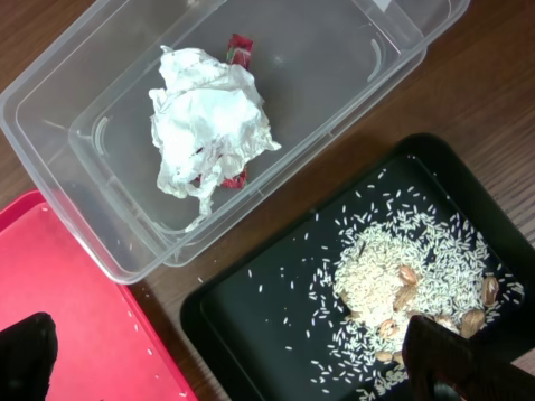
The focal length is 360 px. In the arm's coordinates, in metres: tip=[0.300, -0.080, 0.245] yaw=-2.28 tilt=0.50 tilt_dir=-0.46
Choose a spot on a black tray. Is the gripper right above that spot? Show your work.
Black tray: pixel (238, 334)
Spot straight below the gripper: (266, 249)
Offset right in the image ~ -0.026 m
Offset up in the image ~ -0.082 m
Image right, in the arm's axes = (cos(yaw), sin(yaw)) = (cos(-2.28), sin(-2.28)) = (-0.651, -0.759)
Image up, in the arm's axes = (-sin(yaw), cos(yaw)) = (0.759, -0.651)
Move = offset right * image right + offset up * image up = -0.026 * (-0.651, -0.759) + (-0.082) * (0.759, -0.651) = (-0.045, 0.073) m
Goal = tip + move = (0.300, -0.080) + (-0.045, 0.073) = (0.255, -0.007) m
Length of the move = sqrt((-0.045)**2 + 0.073**2) = 0.086 m
Lined up (within 0.02 m)? 0.086 >= 0.02, so no
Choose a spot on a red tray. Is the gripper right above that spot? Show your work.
Red tray: pixel (20, 271)
Spot straight below the gripper: (266, 249)
Offset right in the image ~ -0.262 m
Offset up in the image ~ -0.027 m
Image right, in the arm's axes = (cos(yaw), sin(yaw)) = (cos(-2.28), sin(-2.28)) = (-0.651, -0.759)
Image up, in the arm's axes = (-sin(yaw), cos(yaw)) = (0.759, -0.651)
Move = offset right * image right + offset up * image up = -0.262 * (-0.651, -0.759) + (-0.027) * (0.759, -0.651) = (0.150, 0.216) m
Goal = tip + move = (0.300, -0.080) + (0.150, 0.216) = (0.450, 0.136) m
Length of the move = sqrt(0.150**2 + 0.216**2) = 0.263 m
Lined up (within 0.02 m)? 0.263 >= 0.02, so no
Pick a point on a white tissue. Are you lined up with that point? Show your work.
White tissue: pixel (208, 119)
Spot straight below the gripper: (266, 249)
Offset right in the image ~ -0.047 m
Offset up in the image ~ 0.115 m
Image right, in the arm's axes = (cos(yaw), sin(yaw)) = (cos(-2.28), sin(-2.28)) = (-0.651, -0.759)
Image up, in the arm's axes = (-sin(yaw), cos(yaw)) = (0.759, -0.651)
Move = offset right * image right + offset up * image up = -0.047 * (-0.651, -0.759) + 0.115 * (0.759, -0.651) = (0.118, -0.039) m
Goal = tip + move = (0.300, -0.080) + (0.118, -0.039) = (0.418, -0.119) m
Length of the move = sqrt(0.118**2 + (-0.039)**2) = 0.124 m
Lined up (within 0.02 m)? 0.124 >= 0.02, so no
